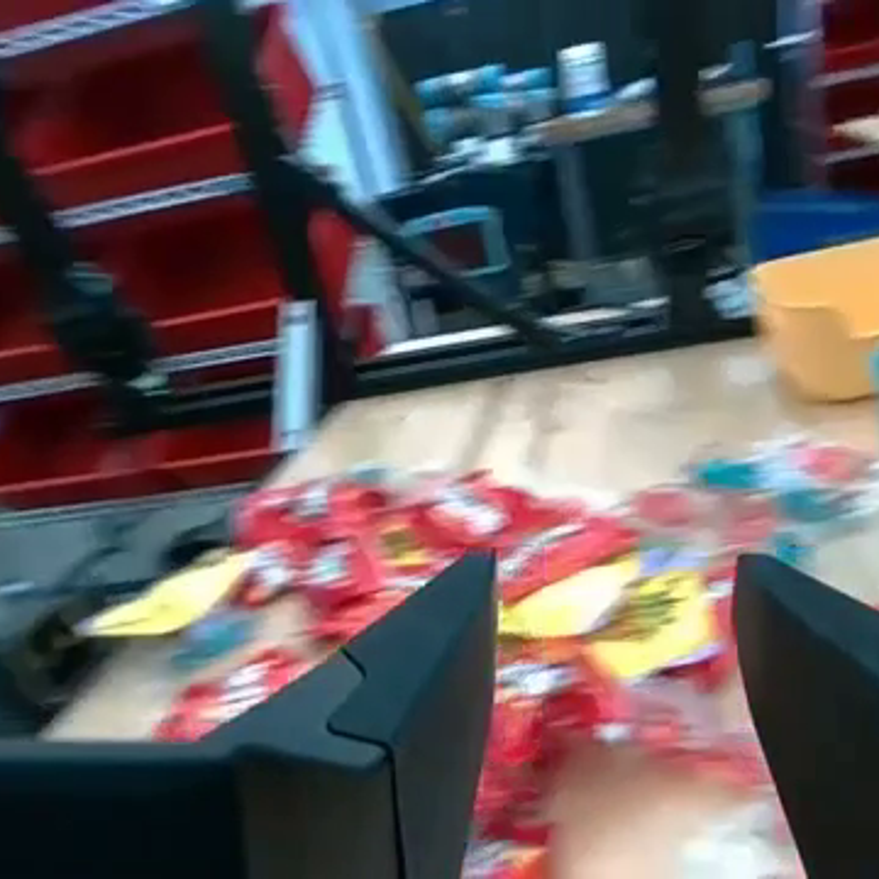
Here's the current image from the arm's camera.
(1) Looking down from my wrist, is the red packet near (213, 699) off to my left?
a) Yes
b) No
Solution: a)
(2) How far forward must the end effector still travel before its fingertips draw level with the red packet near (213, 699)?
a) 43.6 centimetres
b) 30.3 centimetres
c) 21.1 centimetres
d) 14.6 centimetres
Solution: c)
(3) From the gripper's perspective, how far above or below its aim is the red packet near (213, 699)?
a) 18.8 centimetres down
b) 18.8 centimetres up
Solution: a)
